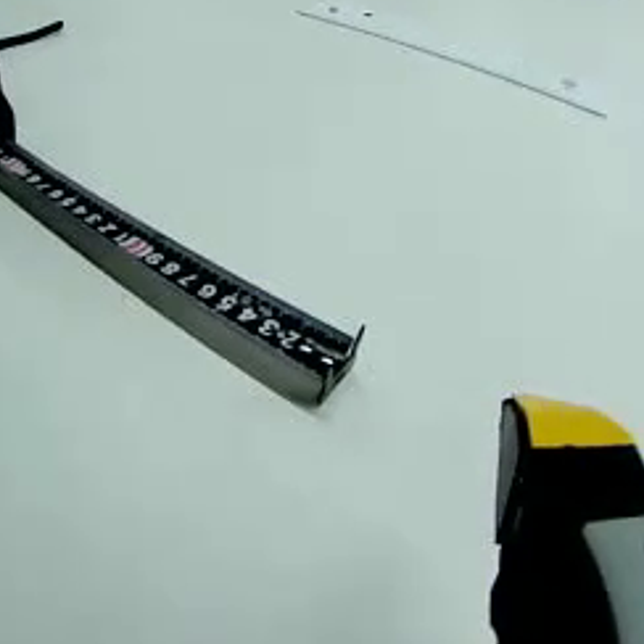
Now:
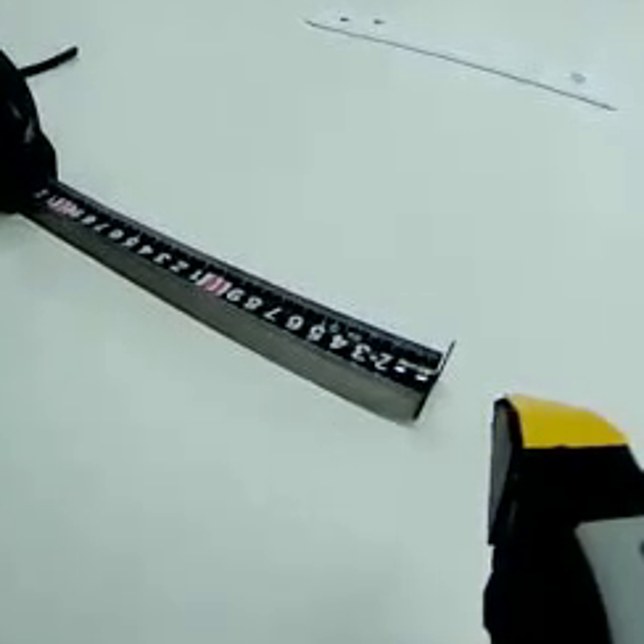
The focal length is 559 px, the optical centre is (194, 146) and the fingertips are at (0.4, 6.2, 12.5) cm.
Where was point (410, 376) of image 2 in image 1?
[315, 358]
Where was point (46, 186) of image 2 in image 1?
[1, 145]
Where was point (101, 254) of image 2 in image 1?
[41, 213]
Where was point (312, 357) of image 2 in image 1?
[219, 327]
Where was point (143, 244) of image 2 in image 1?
[79, 204]
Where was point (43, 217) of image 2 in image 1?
out of view
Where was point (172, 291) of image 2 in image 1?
[99, 252]
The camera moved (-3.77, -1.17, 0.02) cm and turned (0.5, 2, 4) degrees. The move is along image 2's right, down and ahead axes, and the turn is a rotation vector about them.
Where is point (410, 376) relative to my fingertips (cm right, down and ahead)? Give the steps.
Match in image 1: (315, 358)
Lens distortion: too large to triangulate
Depth ≈ 18.4 cm
Right of the camera ≈ 8.0 cm
Down from the camera ≈ 8.6 cm
From the fingertips = (right, down, depth) - fingertips = (8.0, 8.6, 18.4) - (0.4, 6.2, 12.5) = (7.6, 2.4, 5.9) cm
Between the fingers? no
